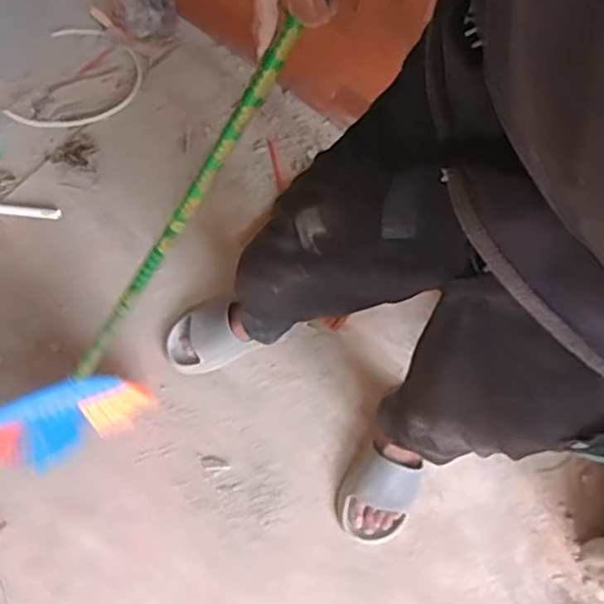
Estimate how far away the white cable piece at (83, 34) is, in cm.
148.7
